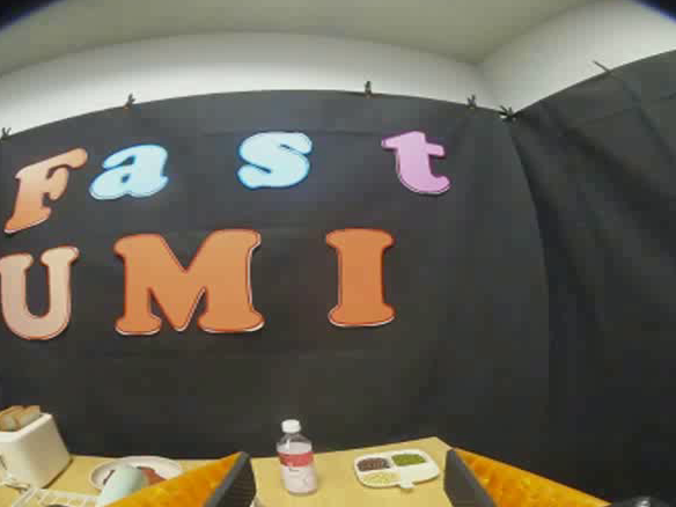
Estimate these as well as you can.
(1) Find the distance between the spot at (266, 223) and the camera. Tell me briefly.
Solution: Maybe 0.866 m.
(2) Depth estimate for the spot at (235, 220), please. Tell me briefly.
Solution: The camera is 0.855 m from the spot at (235, 220).
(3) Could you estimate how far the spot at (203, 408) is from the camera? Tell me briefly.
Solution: 0.741 m, roughly.
